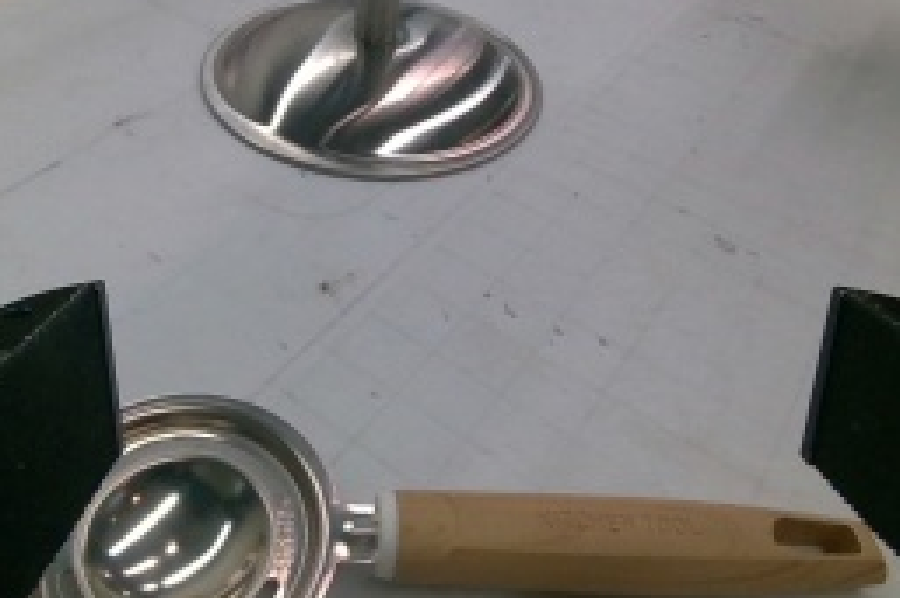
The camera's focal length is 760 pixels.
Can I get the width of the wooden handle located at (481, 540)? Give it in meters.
0.020 meters
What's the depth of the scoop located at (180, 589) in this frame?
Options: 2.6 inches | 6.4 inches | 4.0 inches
6.4 inches
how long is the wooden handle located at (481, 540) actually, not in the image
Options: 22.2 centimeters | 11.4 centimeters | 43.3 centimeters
11.4 centimeters
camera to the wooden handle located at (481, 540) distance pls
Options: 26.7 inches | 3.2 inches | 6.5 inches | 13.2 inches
6.5 inches
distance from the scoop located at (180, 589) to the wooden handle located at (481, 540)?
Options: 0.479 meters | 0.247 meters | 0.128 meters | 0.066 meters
0.066 meters
